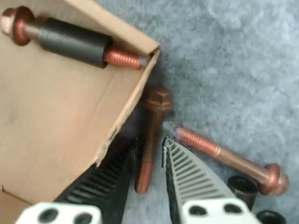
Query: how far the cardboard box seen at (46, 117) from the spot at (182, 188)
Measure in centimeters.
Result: ~10.1 centimeters
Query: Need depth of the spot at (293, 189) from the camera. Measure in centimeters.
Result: ~14.2 centimeters
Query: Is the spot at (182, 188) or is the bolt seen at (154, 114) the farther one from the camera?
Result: The bolt seen at (154, 114)
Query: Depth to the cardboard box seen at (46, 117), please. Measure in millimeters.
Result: ~142 millimeters
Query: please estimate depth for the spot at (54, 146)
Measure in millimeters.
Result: ~148 millimeters
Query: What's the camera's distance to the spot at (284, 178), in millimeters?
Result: ~129 millimeters
